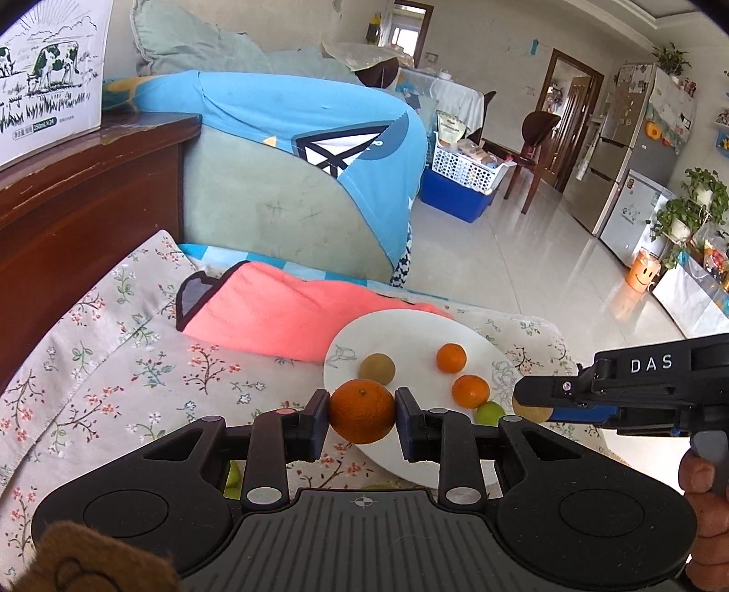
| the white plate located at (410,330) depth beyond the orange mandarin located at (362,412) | 9.1 inches |
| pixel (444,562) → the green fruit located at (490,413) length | 9.7 inches |
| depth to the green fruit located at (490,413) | 10.6 inches |
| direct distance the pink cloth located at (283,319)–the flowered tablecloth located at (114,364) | 6.8 inches |
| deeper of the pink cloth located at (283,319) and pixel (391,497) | the pink cloth located at (283,319) |
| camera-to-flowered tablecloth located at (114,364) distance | 9.8 inches |
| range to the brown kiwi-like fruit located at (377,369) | 11.3 inches |
